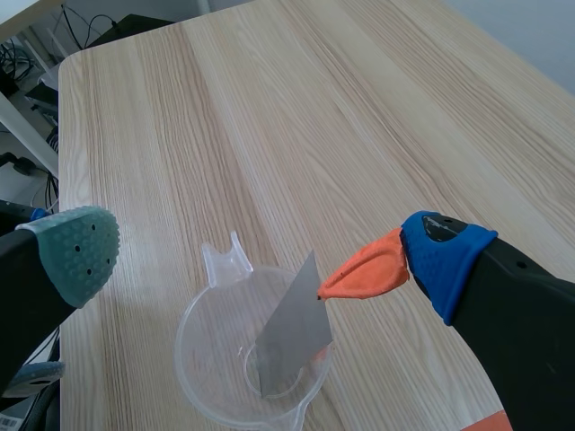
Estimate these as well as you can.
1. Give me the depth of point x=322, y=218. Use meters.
approximately 0.353 m
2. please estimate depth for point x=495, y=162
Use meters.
approximately 0.373 m
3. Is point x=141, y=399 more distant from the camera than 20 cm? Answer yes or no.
yes
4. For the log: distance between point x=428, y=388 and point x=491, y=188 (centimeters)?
approximately 21.0 cm
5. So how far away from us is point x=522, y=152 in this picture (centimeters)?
approximately 37.8 cm
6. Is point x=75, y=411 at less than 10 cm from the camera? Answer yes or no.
no
